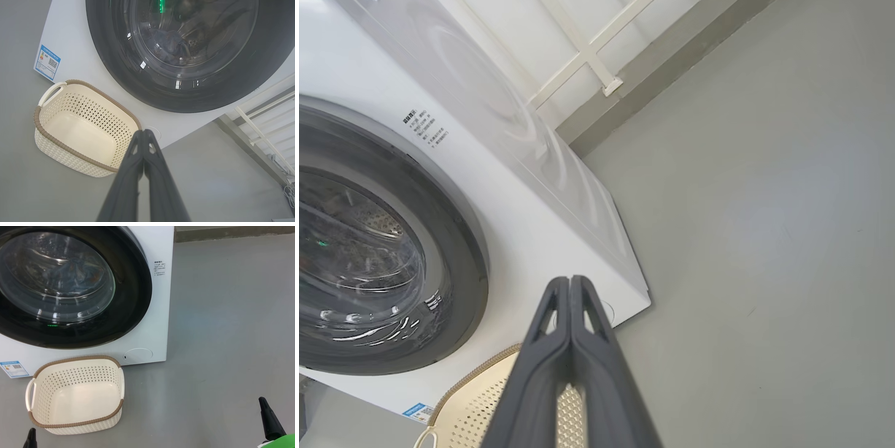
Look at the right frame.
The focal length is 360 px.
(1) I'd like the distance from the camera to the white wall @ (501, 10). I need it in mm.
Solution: 1038 mm
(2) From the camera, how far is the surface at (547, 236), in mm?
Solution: 508 mm
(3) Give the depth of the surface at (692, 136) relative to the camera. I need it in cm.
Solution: 93.1 cm
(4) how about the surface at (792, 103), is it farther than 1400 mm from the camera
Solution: Nope
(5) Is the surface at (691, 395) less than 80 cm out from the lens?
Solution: Yep
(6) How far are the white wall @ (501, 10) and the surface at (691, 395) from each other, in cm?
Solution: 109.7 cm
